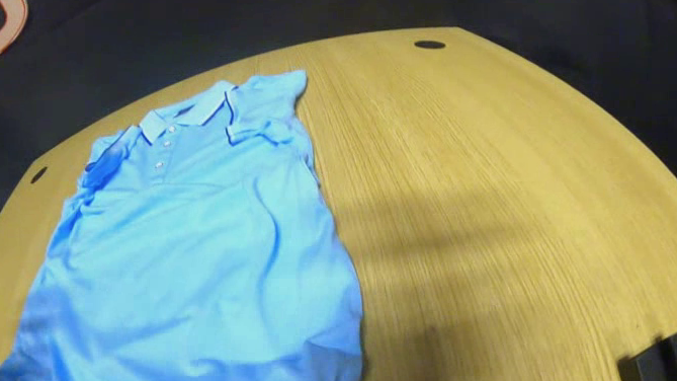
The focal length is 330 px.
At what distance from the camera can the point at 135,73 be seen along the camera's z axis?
534 millimetres

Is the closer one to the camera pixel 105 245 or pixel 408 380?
pixel 408 380

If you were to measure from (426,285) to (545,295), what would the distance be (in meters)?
0.081

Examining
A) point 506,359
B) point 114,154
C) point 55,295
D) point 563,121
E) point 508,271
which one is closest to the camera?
point 506,359

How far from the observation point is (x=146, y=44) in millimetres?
485

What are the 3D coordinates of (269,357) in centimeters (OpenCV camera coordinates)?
(-3.9, 10.6, 15.9)

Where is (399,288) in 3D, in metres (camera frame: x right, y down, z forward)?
(0.038, 0.066, 0.186)

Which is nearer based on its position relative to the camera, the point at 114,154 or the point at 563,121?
the point at 563,121

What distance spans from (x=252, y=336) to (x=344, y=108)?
280mm

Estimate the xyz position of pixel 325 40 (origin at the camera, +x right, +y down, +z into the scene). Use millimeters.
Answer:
(-19, -351, 594)

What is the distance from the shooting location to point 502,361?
0.140 meters

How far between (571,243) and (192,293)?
0.906 feet

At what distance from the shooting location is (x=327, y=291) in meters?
0.188

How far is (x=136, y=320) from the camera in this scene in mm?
187

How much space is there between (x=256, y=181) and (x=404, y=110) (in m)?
0.176

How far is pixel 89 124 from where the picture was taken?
0.578m

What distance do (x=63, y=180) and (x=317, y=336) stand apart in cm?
53.6

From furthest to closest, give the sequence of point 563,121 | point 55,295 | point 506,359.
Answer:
point 563,121
point 55,295
point 506,359

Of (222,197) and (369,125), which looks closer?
(222,197)

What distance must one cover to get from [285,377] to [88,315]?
0.188 meters

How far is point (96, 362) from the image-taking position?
0.519 feet

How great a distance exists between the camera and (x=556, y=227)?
0.200 meters

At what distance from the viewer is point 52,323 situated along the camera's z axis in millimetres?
184
